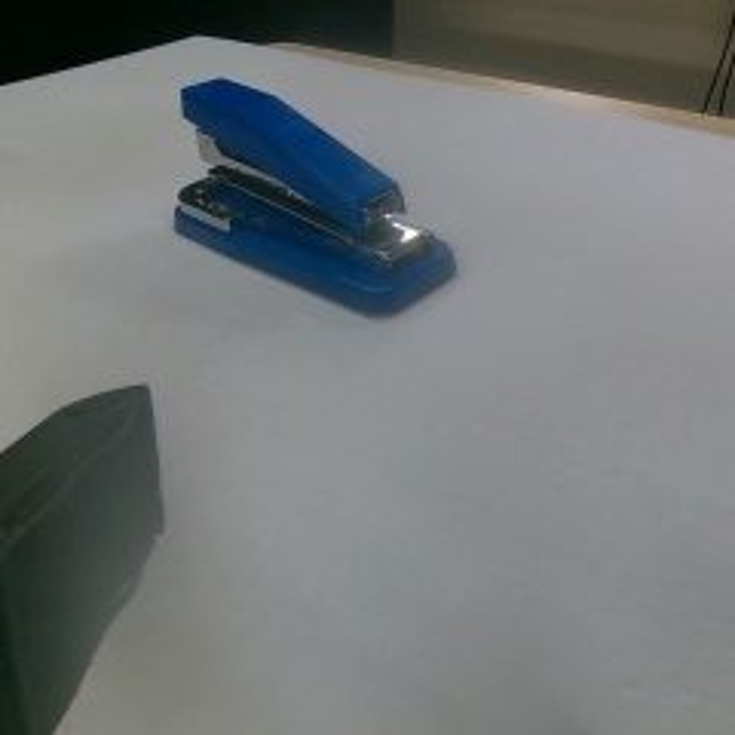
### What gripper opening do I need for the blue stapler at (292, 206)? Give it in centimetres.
Approx. 5.6 centimetres.

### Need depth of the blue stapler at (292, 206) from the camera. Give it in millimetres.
Approx. 268 millimetres.

